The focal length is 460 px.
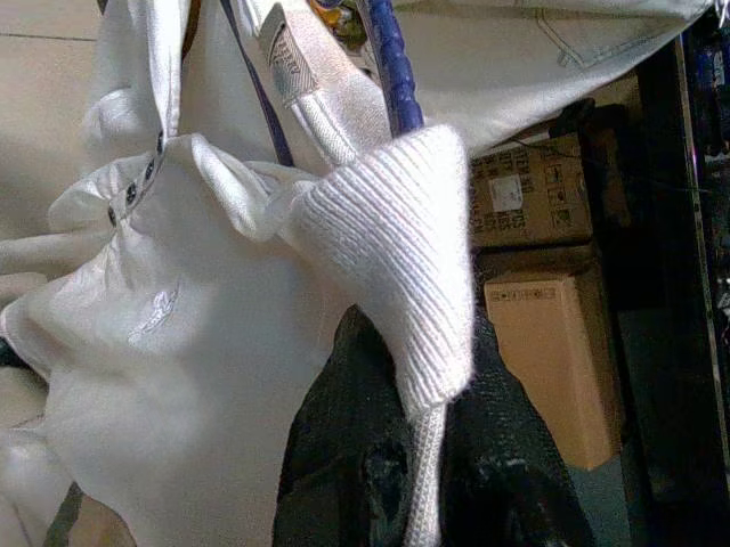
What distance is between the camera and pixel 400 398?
6.1 cm

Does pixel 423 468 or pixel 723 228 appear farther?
pixel 723 228

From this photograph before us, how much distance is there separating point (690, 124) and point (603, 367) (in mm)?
582

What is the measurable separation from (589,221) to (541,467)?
4.112 feet

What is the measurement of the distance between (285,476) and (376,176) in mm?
44

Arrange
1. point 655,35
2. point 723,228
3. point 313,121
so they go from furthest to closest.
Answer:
point 723,228
point 655,35
point 313,121

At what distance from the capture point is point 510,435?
0.193 ft

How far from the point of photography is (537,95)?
52.9 centimetres

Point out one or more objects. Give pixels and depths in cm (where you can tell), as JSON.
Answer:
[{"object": "hanger bar", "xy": [392, 81]}, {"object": "ribbed collar", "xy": [399, 241], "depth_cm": 6.0}]

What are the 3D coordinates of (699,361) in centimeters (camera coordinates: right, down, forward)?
(62.1, 17.3, 84.3)

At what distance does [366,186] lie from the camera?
62 millimetres

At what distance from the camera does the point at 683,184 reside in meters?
0.797

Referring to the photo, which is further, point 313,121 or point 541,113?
point 541,113

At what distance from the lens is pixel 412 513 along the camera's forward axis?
0.060 metres

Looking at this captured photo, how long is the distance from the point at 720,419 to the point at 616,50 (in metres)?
0.747

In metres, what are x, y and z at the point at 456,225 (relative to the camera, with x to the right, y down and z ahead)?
(0.012, -0.006, 0.062)

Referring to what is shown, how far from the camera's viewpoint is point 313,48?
119 mm

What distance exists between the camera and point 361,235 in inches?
2.46
